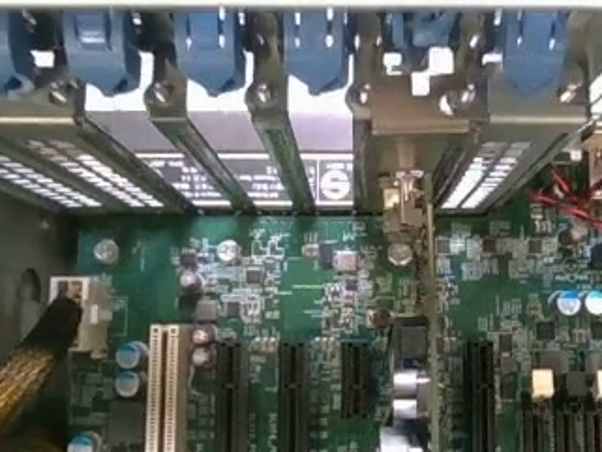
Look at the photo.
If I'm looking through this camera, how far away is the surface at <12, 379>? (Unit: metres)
Roughly 0.186 metres from the viewpoint.

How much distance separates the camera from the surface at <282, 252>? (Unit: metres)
It's about 0.257 metres away.

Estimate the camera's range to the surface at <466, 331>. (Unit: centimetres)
24.7 centimetres, roughly.

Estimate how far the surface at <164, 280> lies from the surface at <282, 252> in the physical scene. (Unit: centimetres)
I'd say 4.1 centimetres.

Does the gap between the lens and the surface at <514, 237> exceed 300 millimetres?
No.

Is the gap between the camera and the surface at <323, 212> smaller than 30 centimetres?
Yes.

